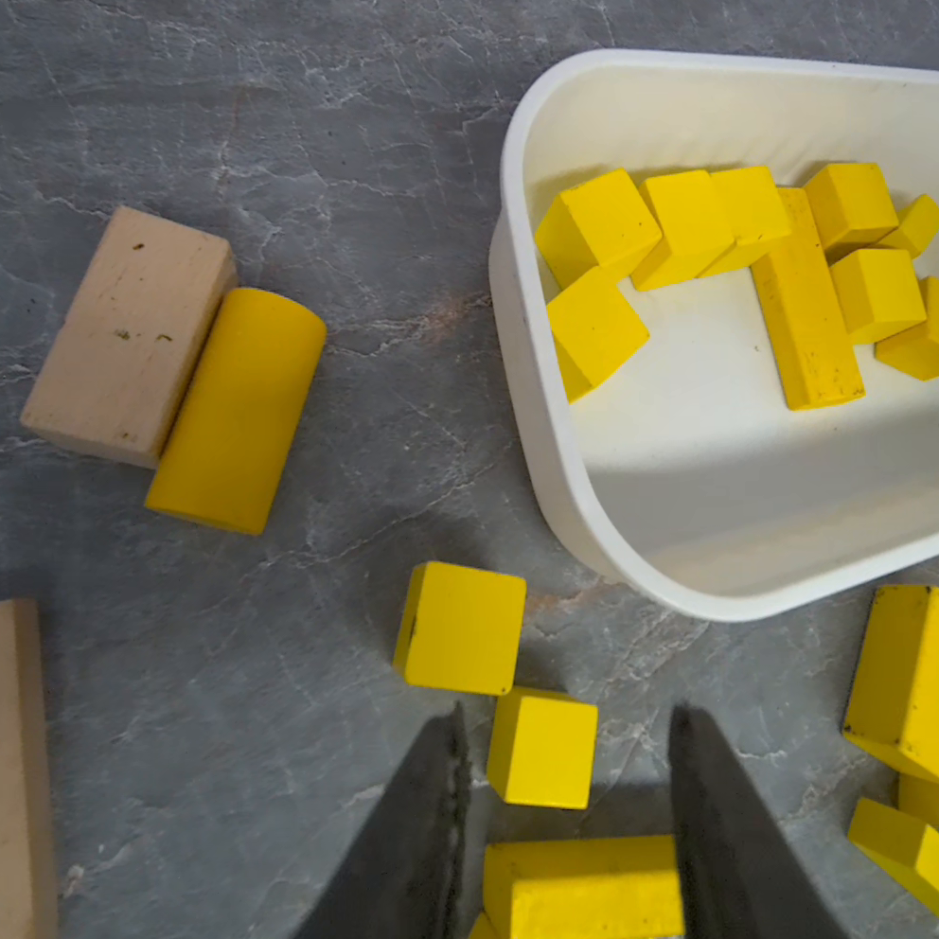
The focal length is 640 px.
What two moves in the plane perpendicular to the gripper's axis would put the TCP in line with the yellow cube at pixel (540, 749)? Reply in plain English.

The in-plane displacement from the gripper axis to the yellow cube at pixel (540, 749) amounts to 0.004 meters to the left and 0.076 meters down.

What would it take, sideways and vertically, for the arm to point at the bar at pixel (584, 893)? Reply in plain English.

The planar move that aligns the end effector with the bar at pixel (584, 893) is 0.007 meters to the right and 0.099 meters down.

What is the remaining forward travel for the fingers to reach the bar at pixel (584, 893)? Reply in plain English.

The bar at pixel (584, 893) lies ahead of the gripper tips, along the gripper axis, by 0.032 meters.

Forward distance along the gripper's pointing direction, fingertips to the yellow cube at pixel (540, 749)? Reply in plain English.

Along the tool axis, the yellow cube at pixel (540, 749) sits beyond the tool tip by 0.054 meters.

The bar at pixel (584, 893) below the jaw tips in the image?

Yes.

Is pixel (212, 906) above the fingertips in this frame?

No.

